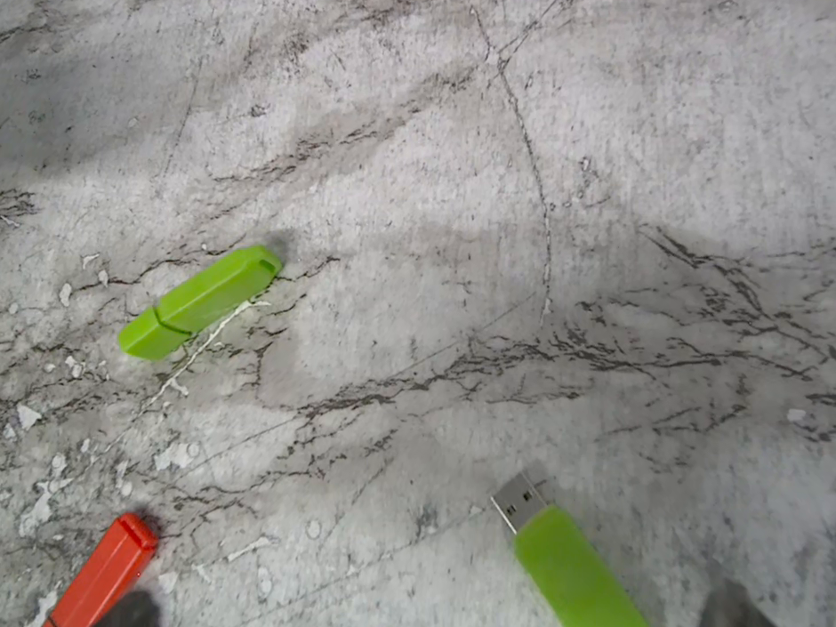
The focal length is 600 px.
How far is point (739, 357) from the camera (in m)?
0.178
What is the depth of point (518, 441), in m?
0.188
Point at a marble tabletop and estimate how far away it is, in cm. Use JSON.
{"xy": [708, 96], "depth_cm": 20.5}
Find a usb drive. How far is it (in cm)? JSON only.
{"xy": [100, 577], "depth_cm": 20.4}
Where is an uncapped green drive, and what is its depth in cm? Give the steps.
Location: (583, 595)
Opposite edges: (548, 602), (605, 563)
Span in pixels = √((605 - 548)² + (602 - 563)²) = 69 px
Physical span ≈ 1.9 cm
Depth = focal length × physical span / span in pixels = 600 × 1.9 / 69 = 16.5 cm
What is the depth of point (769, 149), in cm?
19.4
